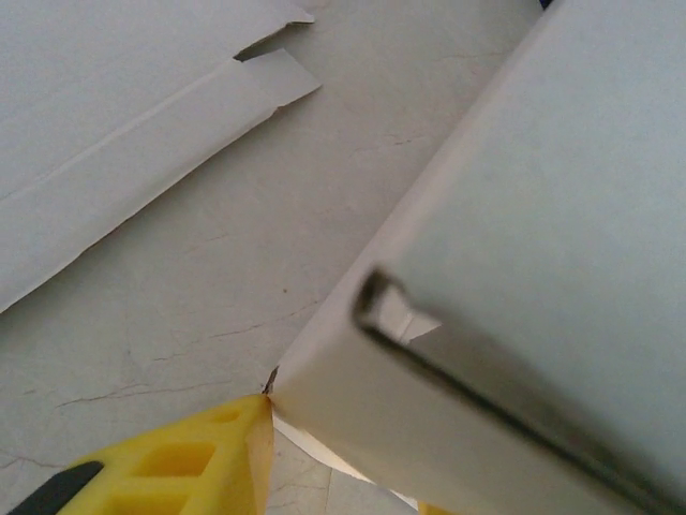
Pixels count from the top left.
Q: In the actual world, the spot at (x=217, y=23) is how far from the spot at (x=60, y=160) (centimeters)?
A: 7.8
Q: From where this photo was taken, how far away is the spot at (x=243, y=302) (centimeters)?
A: 14.5
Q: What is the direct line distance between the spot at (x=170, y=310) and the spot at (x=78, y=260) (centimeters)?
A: 3.4
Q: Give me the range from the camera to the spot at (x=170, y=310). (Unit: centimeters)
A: 13.8
